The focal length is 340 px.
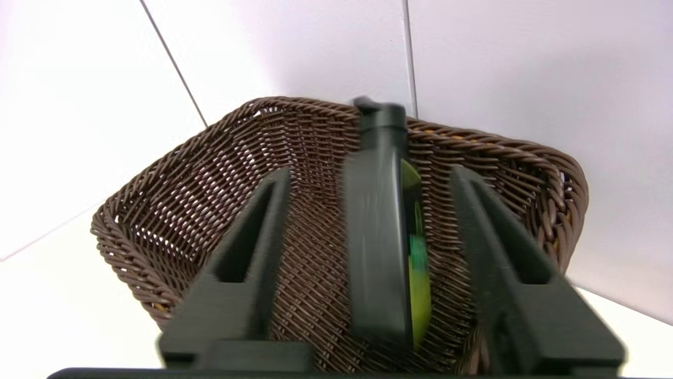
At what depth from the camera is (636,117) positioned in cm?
15.9

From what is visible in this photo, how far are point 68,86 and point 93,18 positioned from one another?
0.287ft

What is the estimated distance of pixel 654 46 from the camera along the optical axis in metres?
0.141

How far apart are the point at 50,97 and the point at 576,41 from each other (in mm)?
518

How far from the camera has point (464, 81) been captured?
0.681ft

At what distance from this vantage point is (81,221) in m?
0.451

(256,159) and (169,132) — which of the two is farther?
(169,132)

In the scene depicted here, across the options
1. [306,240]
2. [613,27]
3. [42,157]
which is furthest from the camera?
[42,157]

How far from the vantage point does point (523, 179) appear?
19.6 cm

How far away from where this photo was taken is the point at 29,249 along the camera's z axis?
0.425 m

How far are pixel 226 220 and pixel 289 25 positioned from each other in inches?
7.54

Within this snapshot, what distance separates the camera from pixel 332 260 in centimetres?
29.8

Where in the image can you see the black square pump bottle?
(381, 221)

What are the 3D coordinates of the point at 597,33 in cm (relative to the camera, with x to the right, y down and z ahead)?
(11.5, -7.0, 15.1)

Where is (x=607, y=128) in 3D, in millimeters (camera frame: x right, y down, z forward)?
(135, -32, 170)

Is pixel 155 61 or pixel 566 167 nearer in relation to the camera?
pixel 566 167

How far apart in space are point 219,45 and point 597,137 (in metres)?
0.366

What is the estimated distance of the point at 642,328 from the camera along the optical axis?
0.695 ft
